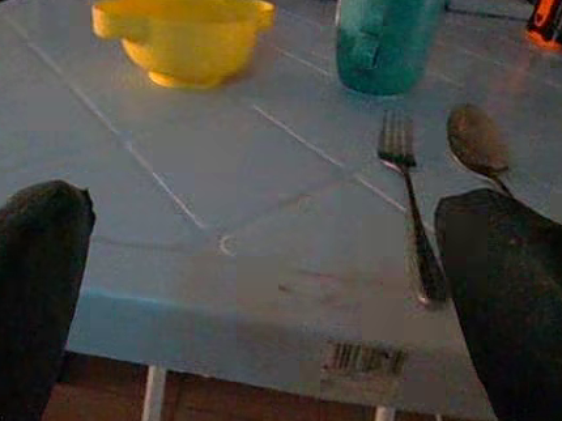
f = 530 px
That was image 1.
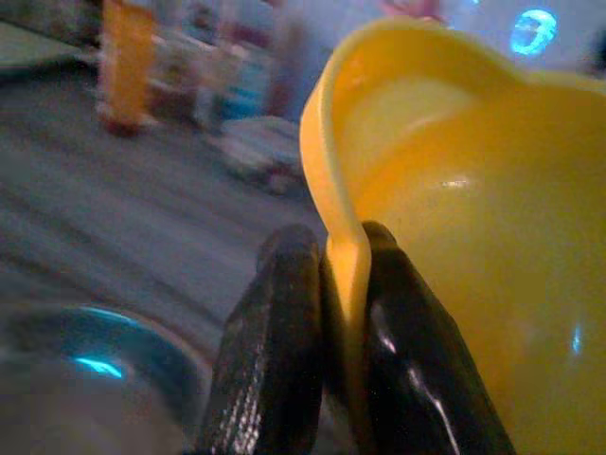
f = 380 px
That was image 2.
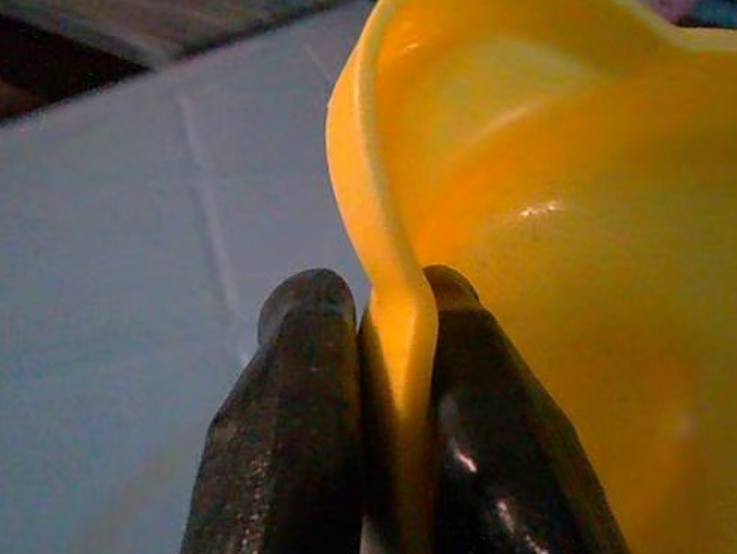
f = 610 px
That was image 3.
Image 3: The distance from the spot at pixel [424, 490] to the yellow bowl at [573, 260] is 3.4 inches.
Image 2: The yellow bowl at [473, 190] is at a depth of 5.2 inches.
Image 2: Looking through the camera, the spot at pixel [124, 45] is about 17.1 inches away.
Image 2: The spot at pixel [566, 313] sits 5.1 inches from the camera.
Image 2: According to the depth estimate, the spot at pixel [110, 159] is 16.2 inches from the camera.
